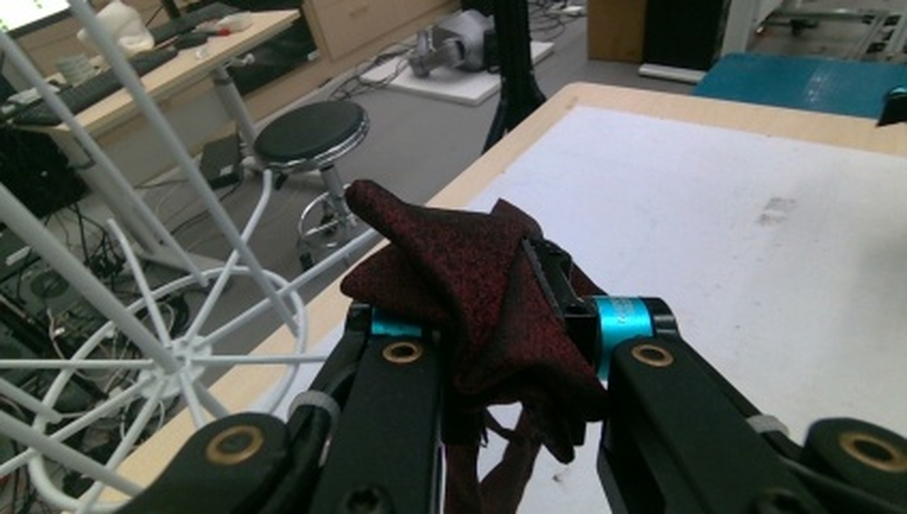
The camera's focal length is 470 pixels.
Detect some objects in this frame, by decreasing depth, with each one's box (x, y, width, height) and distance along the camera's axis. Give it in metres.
- gray robotic device: [409, 11, 85, 66]; 2.309 m
- wooden desk: [34, 11, 265, 126]; 1.241 m
- black round stool: [255, 101, 115, 169]; 1.219 m
- black keyboard: [13, 49, 165, 77]; 1.148 m
- wooden desk: [122, 84, 785, 398]; 0.421 m

